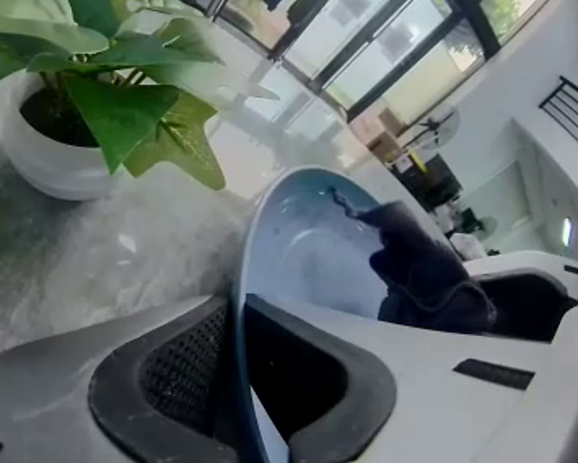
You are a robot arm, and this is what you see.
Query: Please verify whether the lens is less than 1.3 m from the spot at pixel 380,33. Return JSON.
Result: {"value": false}
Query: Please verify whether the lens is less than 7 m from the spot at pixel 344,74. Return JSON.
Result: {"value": true}
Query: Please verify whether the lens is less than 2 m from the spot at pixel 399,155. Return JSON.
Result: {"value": false}
